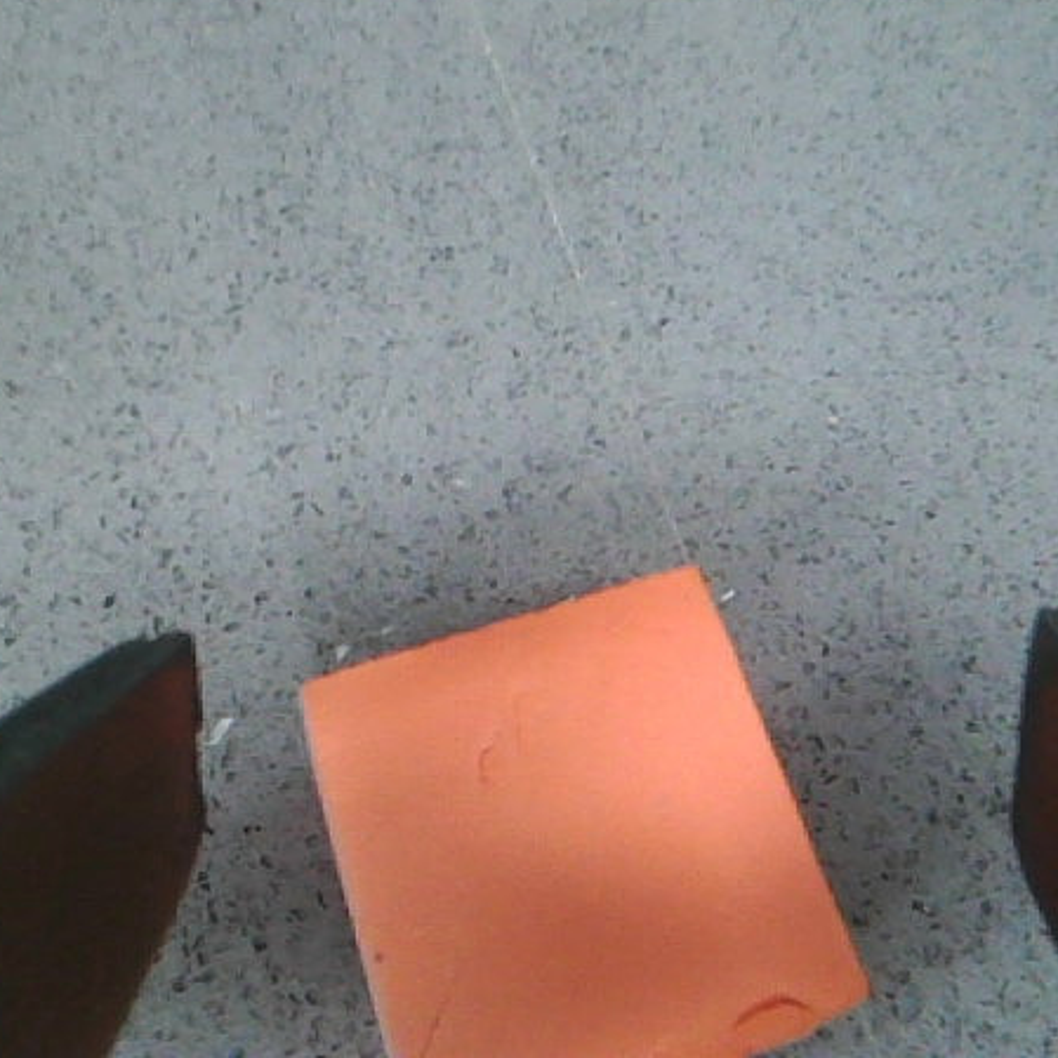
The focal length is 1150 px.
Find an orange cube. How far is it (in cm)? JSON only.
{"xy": [583, 875], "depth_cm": 14.7}
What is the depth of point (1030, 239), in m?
0.295
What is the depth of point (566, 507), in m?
0.237
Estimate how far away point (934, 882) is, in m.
0.215
